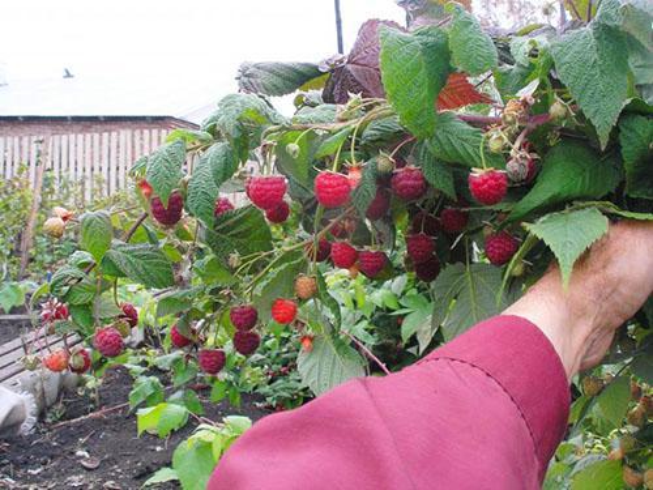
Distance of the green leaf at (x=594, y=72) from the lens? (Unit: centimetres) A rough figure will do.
65 centimetres

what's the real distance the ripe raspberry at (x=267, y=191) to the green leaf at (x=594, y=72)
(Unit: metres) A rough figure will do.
0.20 metres

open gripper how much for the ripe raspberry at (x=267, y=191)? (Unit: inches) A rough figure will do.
1 inch

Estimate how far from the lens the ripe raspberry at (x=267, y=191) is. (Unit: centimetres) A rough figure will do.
73 centimetres

